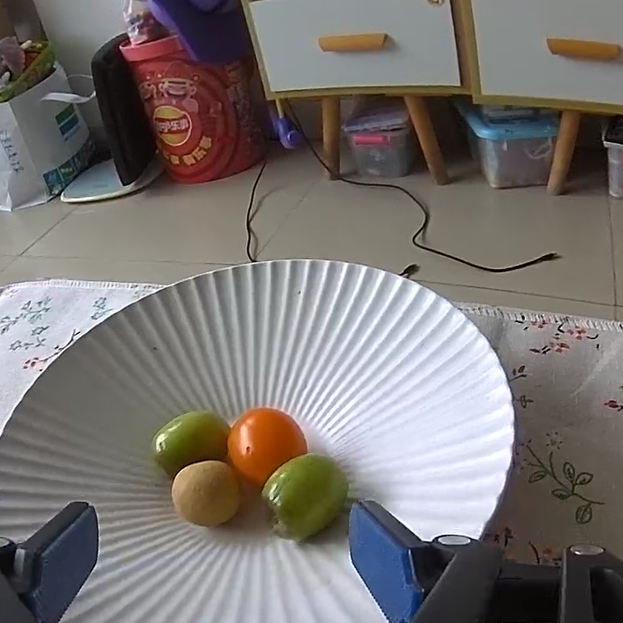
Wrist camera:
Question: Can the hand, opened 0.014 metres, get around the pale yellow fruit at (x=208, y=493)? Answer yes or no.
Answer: No

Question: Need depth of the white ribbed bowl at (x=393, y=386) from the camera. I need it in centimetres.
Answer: It's about 24 centimetres away.

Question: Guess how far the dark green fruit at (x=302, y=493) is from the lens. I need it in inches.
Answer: I'd estimate 8 inches.

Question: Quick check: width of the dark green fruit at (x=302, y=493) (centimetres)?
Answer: Somewhere near 3 centimetres.

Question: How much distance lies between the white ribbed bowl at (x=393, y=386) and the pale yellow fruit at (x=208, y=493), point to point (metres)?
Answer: roughly 0.09 metres

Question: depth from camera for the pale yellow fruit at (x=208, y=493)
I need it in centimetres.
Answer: Looks like 23 centimetres.

